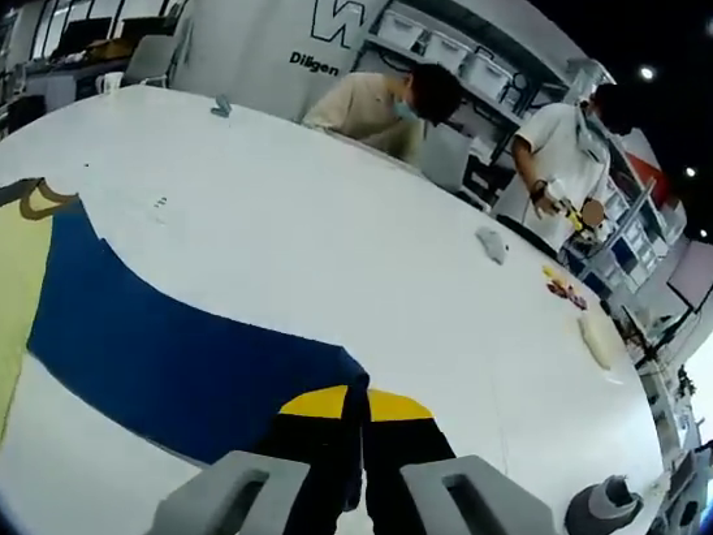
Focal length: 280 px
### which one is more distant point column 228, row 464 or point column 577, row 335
Checking point column 228, row 464 against point column 577, row 335, the farther from the camera turns out to be point column 577, row 335.

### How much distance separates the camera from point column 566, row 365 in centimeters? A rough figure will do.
In this image, the depth of point column 566, row 365 is roughly 40 cm.

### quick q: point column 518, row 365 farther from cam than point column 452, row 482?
Yep.

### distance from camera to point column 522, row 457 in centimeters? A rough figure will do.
The distance from the camera to point column 522, row 457 is 23 cm.

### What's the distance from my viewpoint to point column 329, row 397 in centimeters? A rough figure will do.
The z-distance from the camera to point column 329, row 397 is 10 cm.

